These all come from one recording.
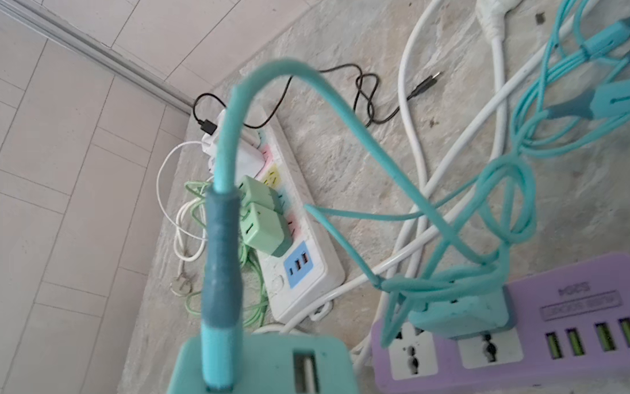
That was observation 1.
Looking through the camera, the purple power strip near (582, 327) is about 21 centimeters away.
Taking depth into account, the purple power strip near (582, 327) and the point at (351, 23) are 42 centimeters apart.
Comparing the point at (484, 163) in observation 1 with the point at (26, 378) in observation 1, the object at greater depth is the point at (26, 378) in observation 1.
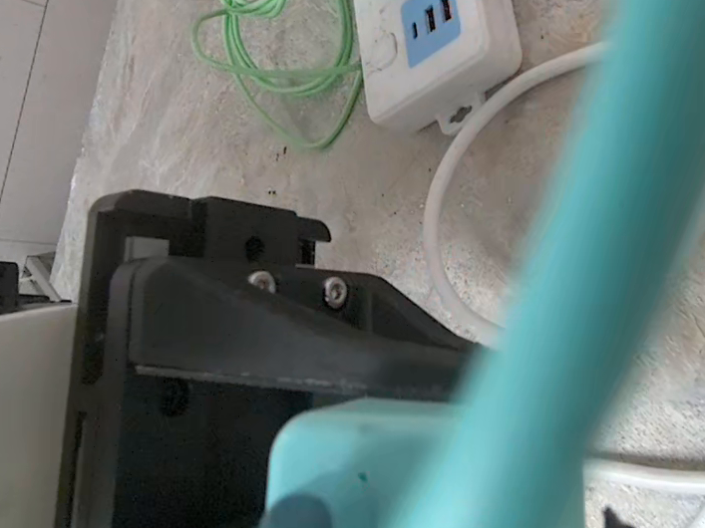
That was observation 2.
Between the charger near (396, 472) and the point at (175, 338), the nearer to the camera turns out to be the charger near (396, 472).
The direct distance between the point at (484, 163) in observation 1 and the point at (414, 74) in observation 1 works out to 13 centimeters.
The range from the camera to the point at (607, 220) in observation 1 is 24 centimeters.
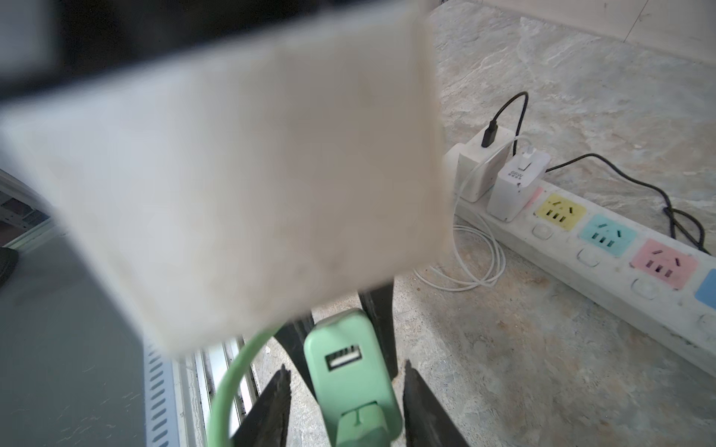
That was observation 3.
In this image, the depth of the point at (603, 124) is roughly 34 centimeters.
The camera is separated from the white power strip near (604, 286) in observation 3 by 23 centimeters.
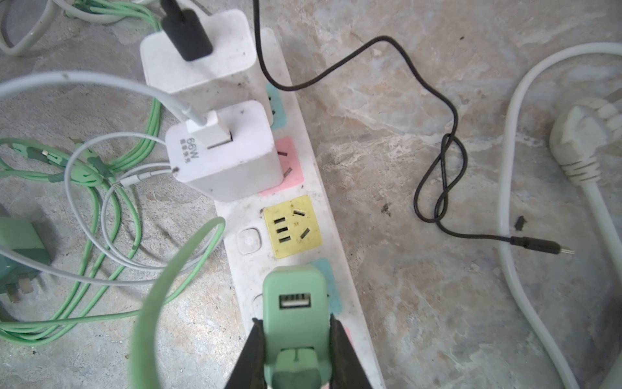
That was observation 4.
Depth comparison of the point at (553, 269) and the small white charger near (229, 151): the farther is the point at (553, 269).
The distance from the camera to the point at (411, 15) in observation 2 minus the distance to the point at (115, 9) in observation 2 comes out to -37 centimeters.
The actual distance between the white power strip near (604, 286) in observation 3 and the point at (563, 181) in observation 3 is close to 15 centimeters.
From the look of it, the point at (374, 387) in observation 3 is 9 centimeters from the camera.
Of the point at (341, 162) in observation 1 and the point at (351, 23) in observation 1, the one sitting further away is the point at (351, 23) in observation 1.
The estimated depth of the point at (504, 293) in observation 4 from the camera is 16 centimeters.
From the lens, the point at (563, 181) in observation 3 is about 32 centimeters away.
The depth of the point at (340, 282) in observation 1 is 36 centimeters.
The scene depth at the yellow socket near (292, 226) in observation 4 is 15 centimeters.
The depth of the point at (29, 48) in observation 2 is 73 centimeters.
